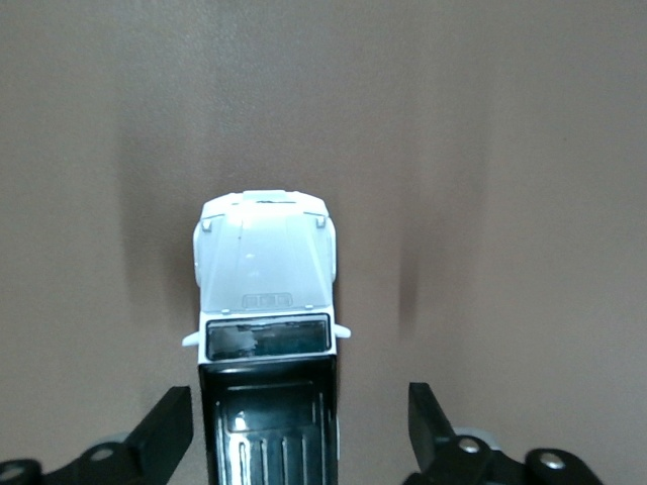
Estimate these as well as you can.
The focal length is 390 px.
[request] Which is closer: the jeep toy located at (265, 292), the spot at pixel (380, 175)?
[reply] The jeep toy located at (265, 292).
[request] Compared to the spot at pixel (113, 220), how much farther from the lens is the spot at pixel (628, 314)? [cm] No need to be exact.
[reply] 4 cm.
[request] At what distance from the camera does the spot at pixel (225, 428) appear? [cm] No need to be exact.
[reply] 12 cm.
